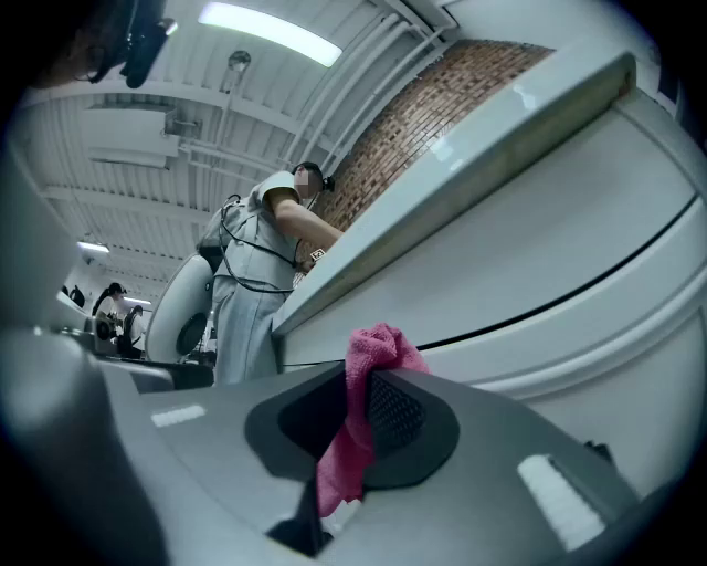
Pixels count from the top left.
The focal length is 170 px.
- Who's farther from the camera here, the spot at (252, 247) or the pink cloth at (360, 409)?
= spot at (252, 247)
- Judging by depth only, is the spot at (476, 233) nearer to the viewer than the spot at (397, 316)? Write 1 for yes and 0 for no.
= 1
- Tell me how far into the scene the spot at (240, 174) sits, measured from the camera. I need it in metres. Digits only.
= 1.598
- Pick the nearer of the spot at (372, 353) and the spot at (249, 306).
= spot at (372, 353)
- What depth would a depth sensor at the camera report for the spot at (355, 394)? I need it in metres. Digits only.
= 0.095
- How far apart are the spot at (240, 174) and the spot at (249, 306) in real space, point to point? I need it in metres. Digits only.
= 2.115
